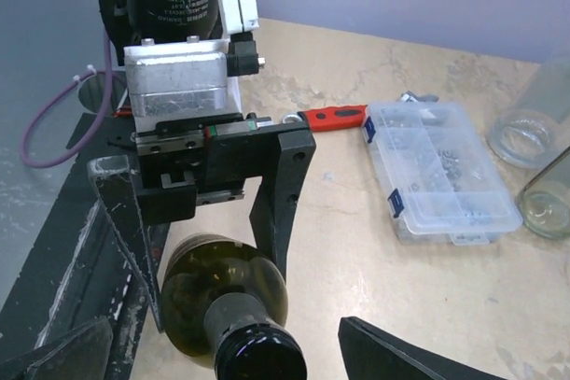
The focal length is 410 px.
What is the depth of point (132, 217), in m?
0.229
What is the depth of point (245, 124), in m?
0.228
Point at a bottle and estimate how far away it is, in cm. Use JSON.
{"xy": [222, 301], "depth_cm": 18.0}
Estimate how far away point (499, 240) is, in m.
0.491
